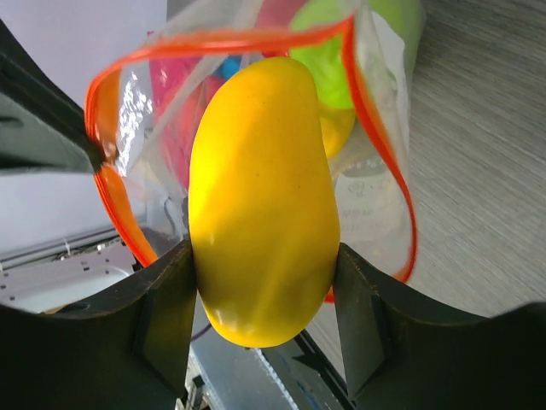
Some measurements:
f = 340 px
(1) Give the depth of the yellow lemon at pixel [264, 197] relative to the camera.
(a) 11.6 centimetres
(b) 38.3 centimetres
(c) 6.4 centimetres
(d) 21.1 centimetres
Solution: a
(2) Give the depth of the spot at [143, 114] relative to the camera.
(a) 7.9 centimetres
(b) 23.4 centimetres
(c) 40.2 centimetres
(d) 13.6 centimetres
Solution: d
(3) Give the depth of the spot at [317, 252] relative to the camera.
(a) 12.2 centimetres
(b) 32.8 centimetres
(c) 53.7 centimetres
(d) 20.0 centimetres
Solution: a
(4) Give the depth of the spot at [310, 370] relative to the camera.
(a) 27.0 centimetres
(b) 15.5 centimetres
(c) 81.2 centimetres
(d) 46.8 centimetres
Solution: d
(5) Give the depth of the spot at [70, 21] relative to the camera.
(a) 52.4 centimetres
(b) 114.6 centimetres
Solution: a
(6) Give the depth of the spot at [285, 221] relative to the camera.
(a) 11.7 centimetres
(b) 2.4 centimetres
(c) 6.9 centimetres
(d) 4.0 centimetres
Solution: a
